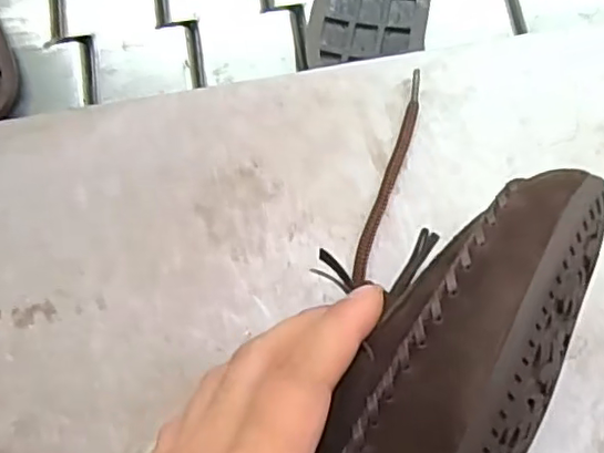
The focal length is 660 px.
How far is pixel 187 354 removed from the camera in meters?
0.291

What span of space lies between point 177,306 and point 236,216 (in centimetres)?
4.9

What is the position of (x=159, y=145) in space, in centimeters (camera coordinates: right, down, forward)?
(-6.9, -3.8, 31.5)

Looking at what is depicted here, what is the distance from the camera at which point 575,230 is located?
0.218 m

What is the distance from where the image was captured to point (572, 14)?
0.401 metres

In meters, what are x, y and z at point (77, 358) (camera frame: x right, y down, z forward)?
(-0.100, 0.059, 0.287)

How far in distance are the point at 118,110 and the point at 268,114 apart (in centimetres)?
7.4

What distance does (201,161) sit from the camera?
31.2cm

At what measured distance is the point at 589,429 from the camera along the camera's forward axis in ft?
0.920

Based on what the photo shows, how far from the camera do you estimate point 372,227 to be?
0.985 ft

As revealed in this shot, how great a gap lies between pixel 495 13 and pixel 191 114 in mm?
201

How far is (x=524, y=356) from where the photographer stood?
204 millimetres

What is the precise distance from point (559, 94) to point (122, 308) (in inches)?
9.02

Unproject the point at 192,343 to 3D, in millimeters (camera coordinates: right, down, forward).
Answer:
(-50, 53, 292)

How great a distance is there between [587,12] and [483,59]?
0.113 metres

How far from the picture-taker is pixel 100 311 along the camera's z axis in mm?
293

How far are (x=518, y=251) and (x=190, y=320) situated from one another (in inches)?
5.86

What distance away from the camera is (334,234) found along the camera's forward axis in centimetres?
30.5
